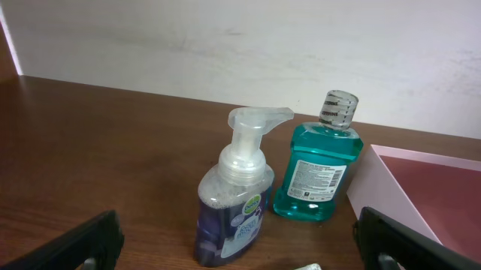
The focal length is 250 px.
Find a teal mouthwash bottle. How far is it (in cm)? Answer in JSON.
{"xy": [326, 143], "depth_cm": 25.6}
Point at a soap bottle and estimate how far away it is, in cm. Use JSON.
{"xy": [236, 183], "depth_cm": 20.4}
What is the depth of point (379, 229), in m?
0.080
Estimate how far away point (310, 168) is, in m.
0.274
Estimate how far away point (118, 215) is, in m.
0.291
